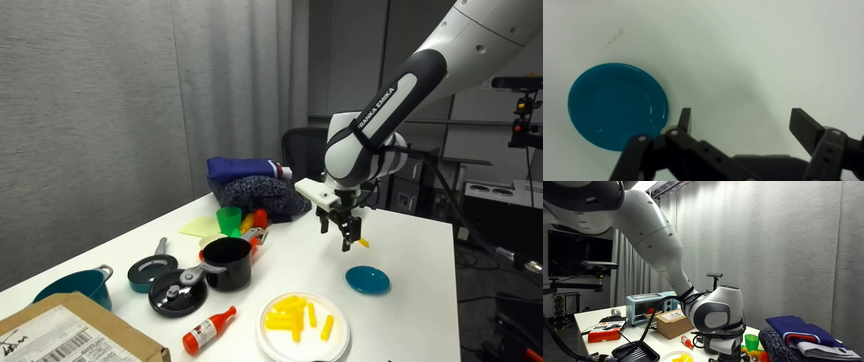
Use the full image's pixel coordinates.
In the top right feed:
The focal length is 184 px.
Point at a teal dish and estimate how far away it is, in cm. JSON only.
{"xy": [618, 105], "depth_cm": 19.5}
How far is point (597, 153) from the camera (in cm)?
21.7
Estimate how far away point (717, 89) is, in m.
0.200
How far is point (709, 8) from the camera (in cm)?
17.5
